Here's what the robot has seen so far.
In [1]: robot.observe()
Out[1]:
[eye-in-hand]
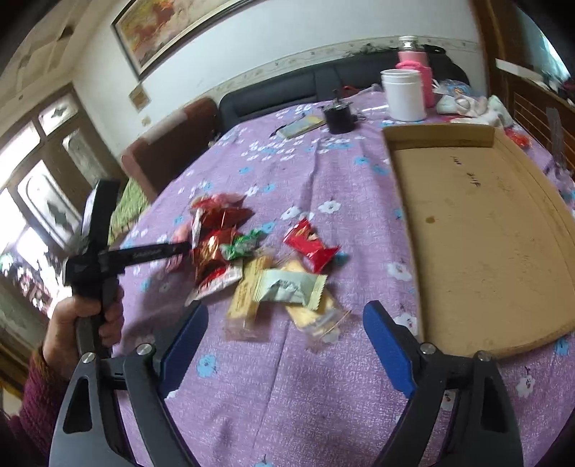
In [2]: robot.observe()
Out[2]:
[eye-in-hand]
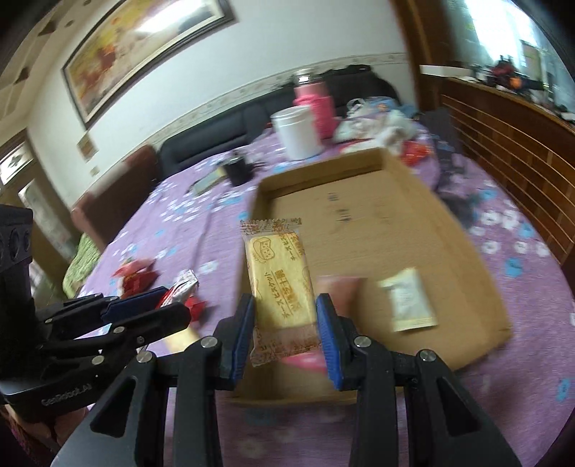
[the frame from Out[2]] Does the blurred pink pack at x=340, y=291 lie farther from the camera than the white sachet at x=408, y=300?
Yes.
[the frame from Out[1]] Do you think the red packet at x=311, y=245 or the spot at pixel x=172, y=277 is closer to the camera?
The red packet at x=311, y=245.
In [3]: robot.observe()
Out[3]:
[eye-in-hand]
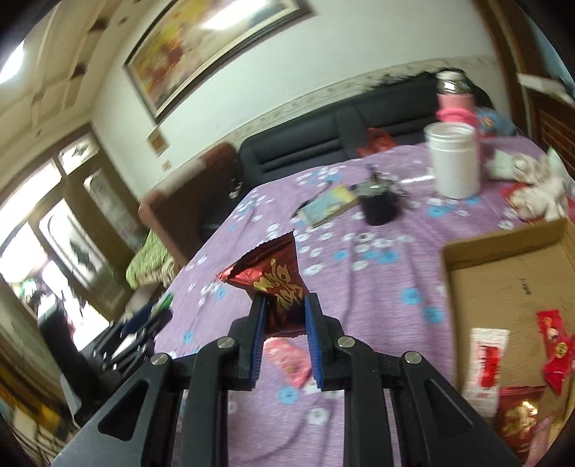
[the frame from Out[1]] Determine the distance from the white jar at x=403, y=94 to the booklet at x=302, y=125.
25.2 cm.
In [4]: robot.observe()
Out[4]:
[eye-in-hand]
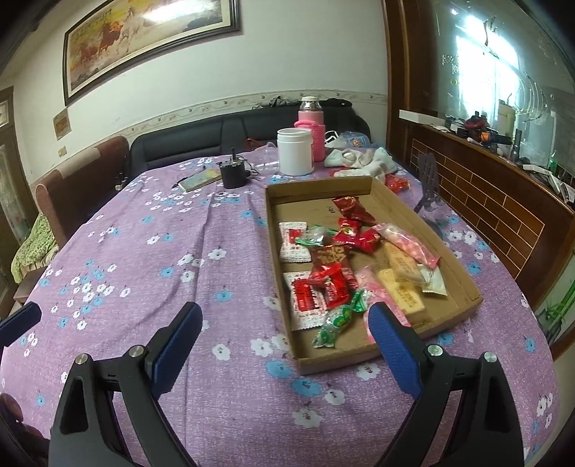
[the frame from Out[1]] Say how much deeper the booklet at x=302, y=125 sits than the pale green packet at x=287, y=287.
31.1 cm.
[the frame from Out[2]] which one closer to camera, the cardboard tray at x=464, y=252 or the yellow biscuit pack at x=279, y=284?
The yellow biscuit pack.
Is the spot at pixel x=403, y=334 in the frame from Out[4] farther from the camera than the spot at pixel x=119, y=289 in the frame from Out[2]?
No.
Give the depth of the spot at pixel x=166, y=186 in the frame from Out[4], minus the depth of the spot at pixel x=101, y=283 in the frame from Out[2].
17.6 cm.
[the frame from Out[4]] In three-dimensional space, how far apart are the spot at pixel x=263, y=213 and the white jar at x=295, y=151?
19.5 cm.
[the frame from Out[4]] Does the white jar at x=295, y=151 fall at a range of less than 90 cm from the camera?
Yes.
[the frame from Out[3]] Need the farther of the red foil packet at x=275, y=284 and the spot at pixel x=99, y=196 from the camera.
The spot at pixel x=99, y=196.
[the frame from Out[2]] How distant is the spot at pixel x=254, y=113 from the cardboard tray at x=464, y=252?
148.8 cm.
